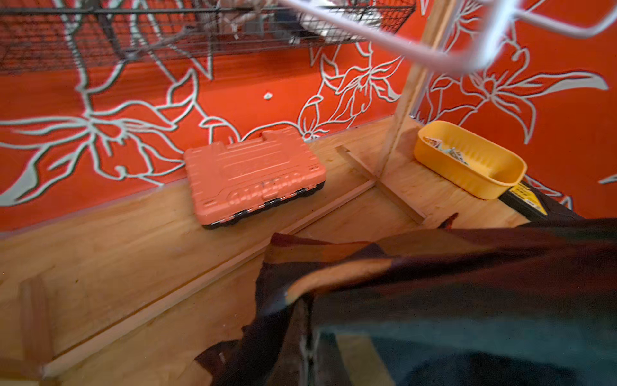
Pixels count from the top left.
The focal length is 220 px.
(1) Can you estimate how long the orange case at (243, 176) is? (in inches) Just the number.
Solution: 10.2
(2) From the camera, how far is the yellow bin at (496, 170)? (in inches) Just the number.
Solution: 23.3
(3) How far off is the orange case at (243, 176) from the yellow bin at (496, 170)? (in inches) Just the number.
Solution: 26.0
